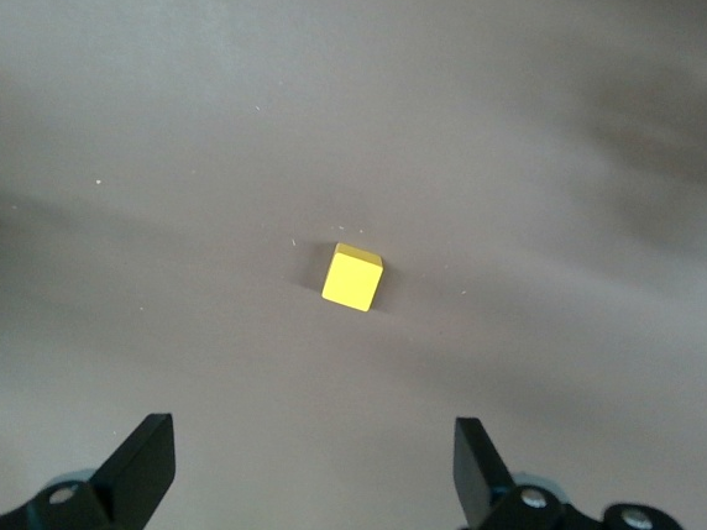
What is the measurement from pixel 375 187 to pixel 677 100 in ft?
1.018

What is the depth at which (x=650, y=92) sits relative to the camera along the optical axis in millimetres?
465

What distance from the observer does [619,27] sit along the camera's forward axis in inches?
17.76

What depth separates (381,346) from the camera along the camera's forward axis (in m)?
0.542

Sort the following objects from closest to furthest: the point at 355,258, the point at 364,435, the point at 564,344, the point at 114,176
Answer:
the point at 355,258
the point at 114,176
the point at 564,344
the point at 364,435

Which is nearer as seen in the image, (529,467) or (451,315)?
(451,315)

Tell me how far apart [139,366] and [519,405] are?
0.445 m

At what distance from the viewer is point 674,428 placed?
0.556 meters

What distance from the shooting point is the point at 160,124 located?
0.487m

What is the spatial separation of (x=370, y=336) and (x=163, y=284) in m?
0.238

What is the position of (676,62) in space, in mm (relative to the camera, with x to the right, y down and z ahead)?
(314, -197, 457)

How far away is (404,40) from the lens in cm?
46.0

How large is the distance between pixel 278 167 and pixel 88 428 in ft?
1.309

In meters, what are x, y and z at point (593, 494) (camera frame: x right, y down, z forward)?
(0.292, 0.279, 0.582)

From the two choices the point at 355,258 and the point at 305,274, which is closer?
the point at 355,258

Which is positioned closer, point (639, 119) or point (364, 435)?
point (639, 119)

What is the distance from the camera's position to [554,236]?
504 mm

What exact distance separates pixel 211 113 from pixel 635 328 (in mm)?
510

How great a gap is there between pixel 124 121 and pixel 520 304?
0.463 metres

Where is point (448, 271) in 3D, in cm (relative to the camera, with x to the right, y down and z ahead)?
(10.2, 0.7, 51.8)

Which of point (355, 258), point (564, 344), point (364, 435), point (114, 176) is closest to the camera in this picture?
point (355, 258)

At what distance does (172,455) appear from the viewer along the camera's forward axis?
6.21 inches

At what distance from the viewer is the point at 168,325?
544mm
